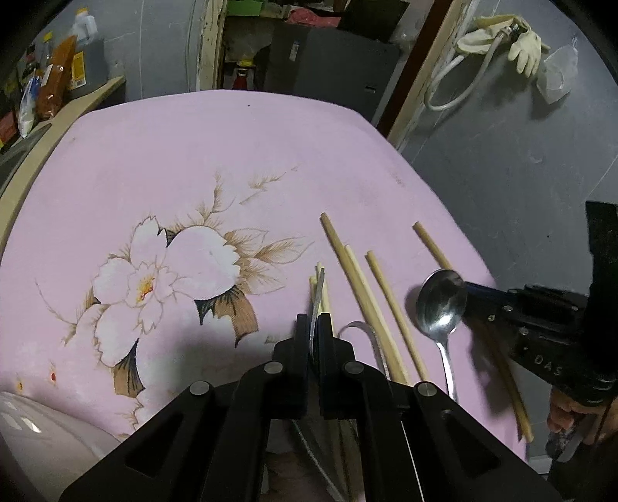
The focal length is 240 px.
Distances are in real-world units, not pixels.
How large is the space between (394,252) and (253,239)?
101 millimetres

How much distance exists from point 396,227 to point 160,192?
18.8 centimetres

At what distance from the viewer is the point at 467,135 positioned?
2.014ft

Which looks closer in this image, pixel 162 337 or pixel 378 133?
pixel 162 337

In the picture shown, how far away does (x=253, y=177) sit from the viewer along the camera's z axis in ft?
0.578

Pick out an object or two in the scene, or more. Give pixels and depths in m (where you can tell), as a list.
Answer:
- steel spoon (440, 305): 0.127 m
- steel fork (318, 301): 0.133 m
- pink flowered tablecloth (232, 162): 0.179 m
- white bowl (35, 433)

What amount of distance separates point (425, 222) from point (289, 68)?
105.2 centimetres

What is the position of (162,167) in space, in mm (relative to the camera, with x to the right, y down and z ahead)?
(-123, -77, 159)

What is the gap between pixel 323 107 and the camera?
0.947 feet

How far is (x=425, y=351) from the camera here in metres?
0.131

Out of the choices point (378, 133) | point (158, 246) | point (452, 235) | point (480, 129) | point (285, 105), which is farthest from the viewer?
point (480, 129)

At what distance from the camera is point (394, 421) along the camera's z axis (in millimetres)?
51

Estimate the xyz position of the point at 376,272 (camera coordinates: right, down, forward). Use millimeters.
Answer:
(44, 8, 155)

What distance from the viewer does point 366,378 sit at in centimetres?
7.1

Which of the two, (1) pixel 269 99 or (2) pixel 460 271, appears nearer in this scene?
(2) pixel 460 271

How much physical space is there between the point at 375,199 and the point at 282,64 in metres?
1.134

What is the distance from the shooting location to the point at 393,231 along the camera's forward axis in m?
0.182

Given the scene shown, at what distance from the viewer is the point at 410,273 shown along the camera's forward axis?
0.532ft
